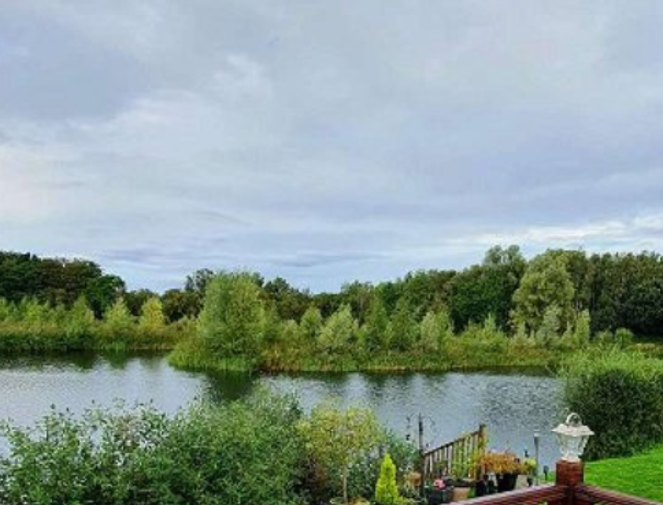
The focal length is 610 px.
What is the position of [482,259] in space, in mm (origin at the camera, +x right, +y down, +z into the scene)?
(10458, 489, 40806)

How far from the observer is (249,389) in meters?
17.9

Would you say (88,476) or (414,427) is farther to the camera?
(414,427)

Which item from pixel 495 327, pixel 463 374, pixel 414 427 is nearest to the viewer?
pixel 414 427

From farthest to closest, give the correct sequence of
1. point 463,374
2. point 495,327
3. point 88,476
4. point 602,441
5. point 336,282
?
point 336,282
point 495,327
point 463,374
point 602,441
point 88,476

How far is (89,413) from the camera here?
569cm

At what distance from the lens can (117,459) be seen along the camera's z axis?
17.7 feet

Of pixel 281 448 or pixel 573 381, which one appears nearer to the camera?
pixel 281 448

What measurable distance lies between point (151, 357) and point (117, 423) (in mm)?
20223

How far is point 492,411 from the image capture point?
47.6 feet

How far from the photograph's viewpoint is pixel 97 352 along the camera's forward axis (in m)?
25.1

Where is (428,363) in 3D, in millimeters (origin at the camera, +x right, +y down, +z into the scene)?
(3967, 4538, 24152)

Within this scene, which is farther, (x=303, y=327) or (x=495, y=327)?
(x=495, y=327)

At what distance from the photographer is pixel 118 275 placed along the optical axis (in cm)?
3493

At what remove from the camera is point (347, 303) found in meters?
34.0

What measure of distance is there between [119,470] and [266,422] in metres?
2.24

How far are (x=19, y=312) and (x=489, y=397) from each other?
19535 mm

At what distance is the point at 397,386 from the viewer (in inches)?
753

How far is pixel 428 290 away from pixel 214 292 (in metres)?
19.8

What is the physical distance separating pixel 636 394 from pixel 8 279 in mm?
28872

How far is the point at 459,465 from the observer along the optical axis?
8.39 m

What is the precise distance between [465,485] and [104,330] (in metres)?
21.3

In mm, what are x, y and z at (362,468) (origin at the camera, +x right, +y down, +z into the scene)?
(414, 2862, 7807)
